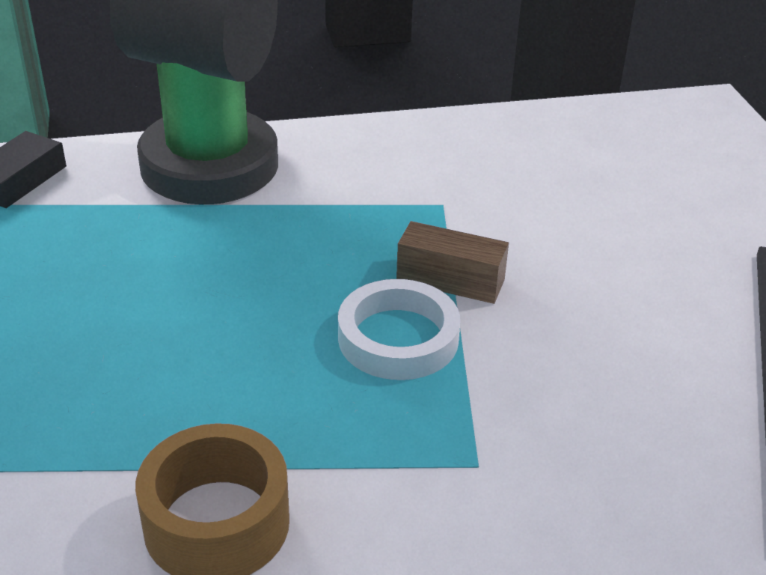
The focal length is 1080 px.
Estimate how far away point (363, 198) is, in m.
1.09
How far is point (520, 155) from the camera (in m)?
1.16
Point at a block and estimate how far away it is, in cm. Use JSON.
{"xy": [452, 261], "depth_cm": 94.7}
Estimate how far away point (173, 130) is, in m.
1.06
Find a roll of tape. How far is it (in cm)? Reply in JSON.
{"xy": [206, 466], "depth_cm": 77.7}
